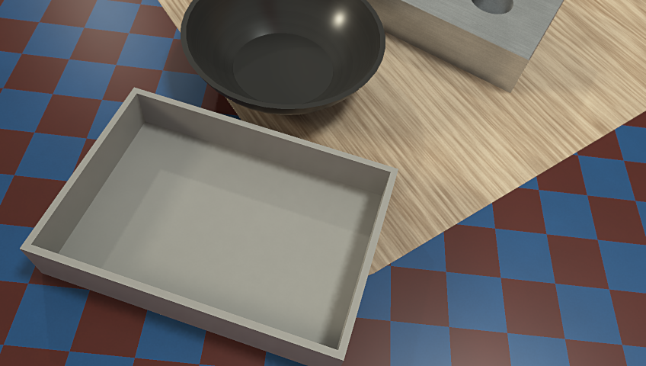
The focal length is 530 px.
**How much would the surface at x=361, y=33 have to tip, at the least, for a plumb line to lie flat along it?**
33 degrees

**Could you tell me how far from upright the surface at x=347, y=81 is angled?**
44 degrees

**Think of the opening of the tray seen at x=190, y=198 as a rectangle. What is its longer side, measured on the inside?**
0.135 m

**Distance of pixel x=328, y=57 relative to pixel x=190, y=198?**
0.126 m

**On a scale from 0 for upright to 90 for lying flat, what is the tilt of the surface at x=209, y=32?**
38 degrees

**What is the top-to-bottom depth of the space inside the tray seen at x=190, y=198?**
0.023 m

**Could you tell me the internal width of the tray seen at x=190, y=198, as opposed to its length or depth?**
0.091 m

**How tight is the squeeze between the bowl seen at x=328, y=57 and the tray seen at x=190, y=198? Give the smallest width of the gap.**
0.009 m

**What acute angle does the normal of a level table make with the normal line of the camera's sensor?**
33 degrees

